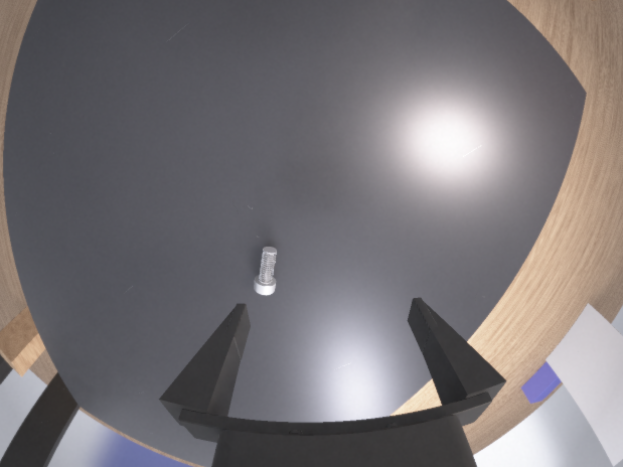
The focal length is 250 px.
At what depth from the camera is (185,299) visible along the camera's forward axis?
1.007 feet

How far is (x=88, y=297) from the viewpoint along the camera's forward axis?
316mm

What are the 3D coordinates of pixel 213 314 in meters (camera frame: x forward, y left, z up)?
(0.316, 0.134, -0.111)

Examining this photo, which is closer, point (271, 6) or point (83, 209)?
point (271, 6)

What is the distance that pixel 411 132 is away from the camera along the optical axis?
230 mm

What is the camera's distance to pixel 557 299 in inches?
44.80

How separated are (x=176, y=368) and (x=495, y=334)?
168.3 cm

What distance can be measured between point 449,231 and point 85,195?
0.48 m

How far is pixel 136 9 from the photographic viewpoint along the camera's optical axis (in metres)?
0.16

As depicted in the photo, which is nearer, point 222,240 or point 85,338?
point 222,240

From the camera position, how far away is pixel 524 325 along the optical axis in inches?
47.24

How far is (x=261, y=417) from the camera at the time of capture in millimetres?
430

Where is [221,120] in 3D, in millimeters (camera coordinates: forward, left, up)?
(224, 90, 114)

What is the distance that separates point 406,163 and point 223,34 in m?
0.23

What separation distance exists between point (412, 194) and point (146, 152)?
0.987ft

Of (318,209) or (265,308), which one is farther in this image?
(265,308)

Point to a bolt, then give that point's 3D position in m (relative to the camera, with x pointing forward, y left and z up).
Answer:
[266, 273], at (0.268, 0.049, -0.043)

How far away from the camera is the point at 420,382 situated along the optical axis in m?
0.39
